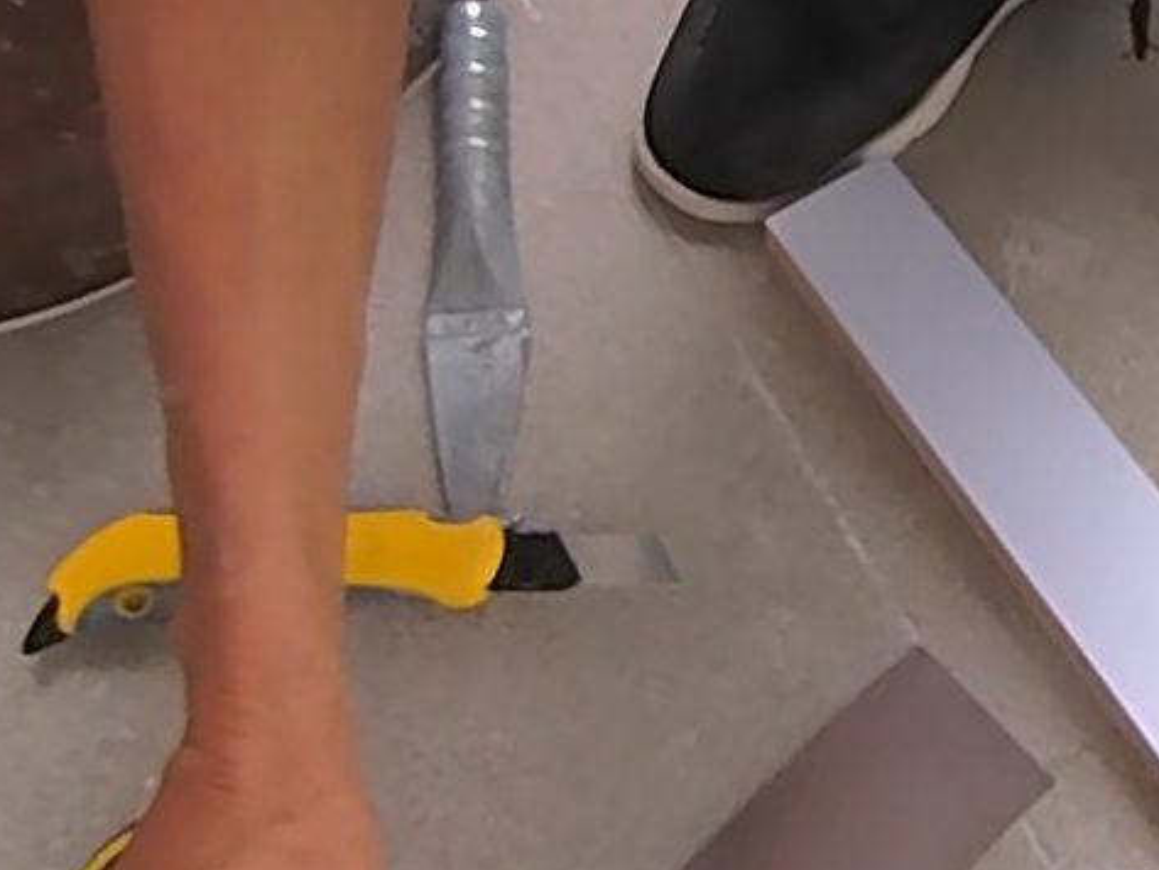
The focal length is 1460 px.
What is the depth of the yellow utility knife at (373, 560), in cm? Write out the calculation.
Edge pixels: (38, 610), (663, 544)
True size parallel to the image plane ≈ 20.3 cm
Apparent size = √((663 − 38)² + (610 − 544)²) = 628 px
Depth = focal length × true size ÷ apparent size = 1460 × 20.3 ÷ 628 = 47.2 cm
